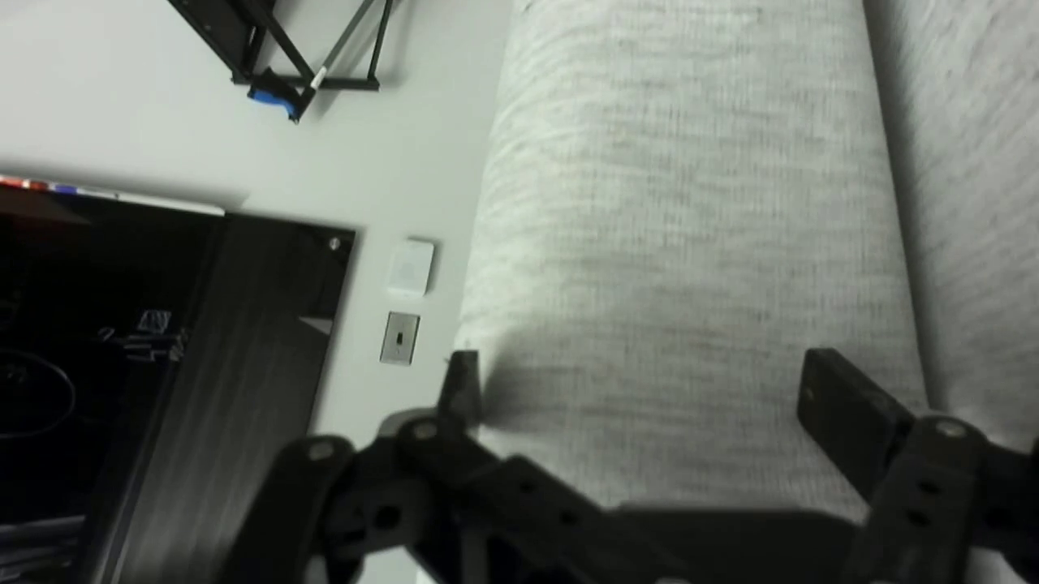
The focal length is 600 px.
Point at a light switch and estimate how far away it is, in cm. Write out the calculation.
Pixel: (402, 323)
Edges: (395, 364), (404, 313)
Apparent size = sqrt((404 - 395)^2 + (364 - 313)^2) = 52 px
Physical size ≈ 11.5 cm
Depth = focal length * physical size / apparent size = 600 * 11.5 / 52 = 132.7 cm
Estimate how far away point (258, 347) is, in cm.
132.4
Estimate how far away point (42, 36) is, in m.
1.56
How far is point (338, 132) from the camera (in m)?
1.47
